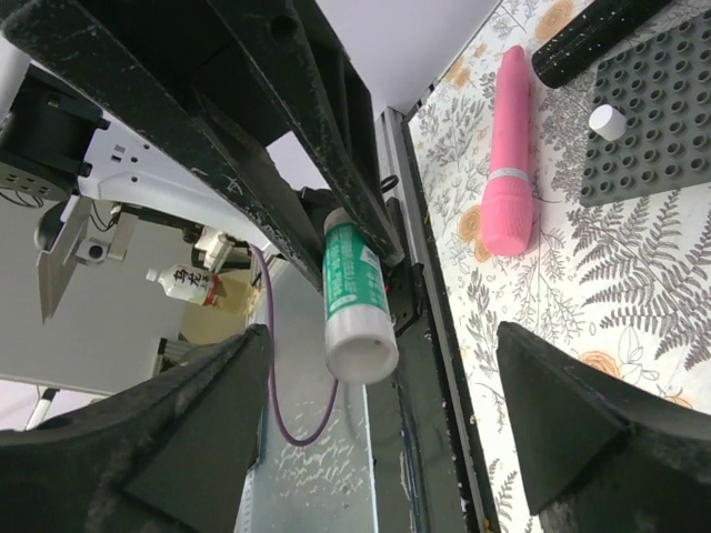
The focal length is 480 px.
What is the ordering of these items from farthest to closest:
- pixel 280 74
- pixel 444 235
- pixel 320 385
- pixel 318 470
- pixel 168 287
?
pixel 168 287
pixel 320 385
pixel 318 470
pixel 444 235
pixel 280 74

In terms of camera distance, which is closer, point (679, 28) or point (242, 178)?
point (242, 178)

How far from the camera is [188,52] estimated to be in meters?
0.16

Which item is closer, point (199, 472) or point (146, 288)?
point (199, 472)

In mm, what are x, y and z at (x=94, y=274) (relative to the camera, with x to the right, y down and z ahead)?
(-1257, 41, 2395)

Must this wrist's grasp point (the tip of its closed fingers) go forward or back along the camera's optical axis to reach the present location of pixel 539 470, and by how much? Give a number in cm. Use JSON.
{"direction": "back", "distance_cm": 4.3}

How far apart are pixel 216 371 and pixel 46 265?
784mm

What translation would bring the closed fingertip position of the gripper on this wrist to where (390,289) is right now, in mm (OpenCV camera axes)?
(34, 7, 423)

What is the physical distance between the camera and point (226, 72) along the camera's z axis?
169mm

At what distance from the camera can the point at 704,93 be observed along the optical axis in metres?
0.30

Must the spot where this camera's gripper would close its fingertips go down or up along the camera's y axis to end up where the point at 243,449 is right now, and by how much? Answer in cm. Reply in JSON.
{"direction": "down", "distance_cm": 2.6}

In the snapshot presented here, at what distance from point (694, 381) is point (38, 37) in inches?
12.94

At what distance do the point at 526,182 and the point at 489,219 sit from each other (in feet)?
0.16

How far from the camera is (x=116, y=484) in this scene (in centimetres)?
6.7

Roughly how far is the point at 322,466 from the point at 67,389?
1.99 meters

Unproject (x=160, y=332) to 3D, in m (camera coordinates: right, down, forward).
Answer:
(-0.960, 0.327, 2.429)

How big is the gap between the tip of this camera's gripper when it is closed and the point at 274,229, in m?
0.05

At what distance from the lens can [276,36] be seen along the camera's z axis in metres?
0.14

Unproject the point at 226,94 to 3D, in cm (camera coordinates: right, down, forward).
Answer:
(-4.6, -6.2, 17.6)

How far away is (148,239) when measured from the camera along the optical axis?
2191mm

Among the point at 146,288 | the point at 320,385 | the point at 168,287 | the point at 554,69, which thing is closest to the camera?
the point at 554,69

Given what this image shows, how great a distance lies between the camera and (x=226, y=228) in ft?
1.62

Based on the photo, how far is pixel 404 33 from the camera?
691mm

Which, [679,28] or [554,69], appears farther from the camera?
[554,69]

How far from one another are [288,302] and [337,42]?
0.75 meters

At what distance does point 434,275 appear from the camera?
52.1 centimetres

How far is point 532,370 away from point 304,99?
0.330 feet
